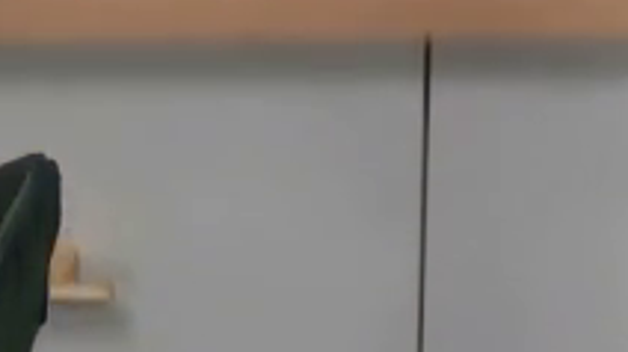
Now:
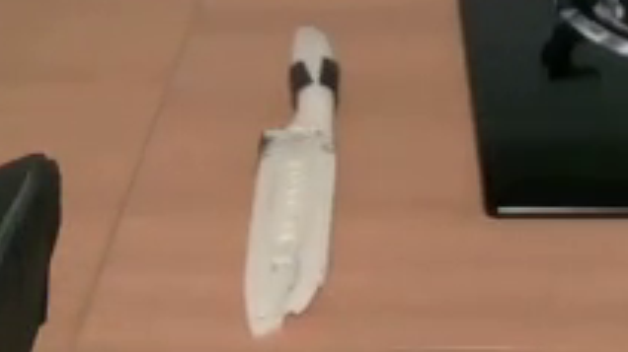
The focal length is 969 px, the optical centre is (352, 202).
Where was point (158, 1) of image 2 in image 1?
out of view
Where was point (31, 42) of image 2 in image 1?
out of view
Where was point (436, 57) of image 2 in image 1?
out of view
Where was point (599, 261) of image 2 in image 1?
out of view
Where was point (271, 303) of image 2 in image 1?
out of view
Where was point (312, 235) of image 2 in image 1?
out of view
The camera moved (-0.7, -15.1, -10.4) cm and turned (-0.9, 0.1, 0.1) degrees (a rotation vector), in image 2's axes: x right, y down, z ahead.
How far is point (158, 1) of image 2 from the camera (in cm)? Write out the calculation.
In image 1: out of view, so can't triangulate
Depth by eye ≈ 72.4 cm
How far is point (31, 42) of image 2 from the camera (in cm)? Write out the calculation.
In image 1: out of view, so can't triangulate
Depth by eye ≈ 67.9 cm
